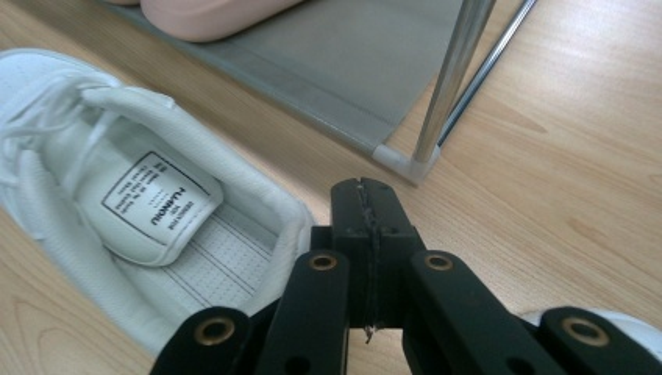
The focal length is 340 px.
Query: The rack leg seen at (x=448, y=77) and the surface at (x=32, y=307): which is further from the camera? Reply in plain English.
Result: My answer is the surface at (x=32, y=307).
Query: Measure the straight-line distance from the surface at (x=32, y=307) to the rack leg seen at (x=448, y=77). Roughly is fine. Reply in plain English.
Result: Around 0.26 metres, point to point.
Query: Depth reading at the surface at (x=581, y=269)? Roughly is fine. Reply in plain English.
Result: 0.19 metres, roughly.
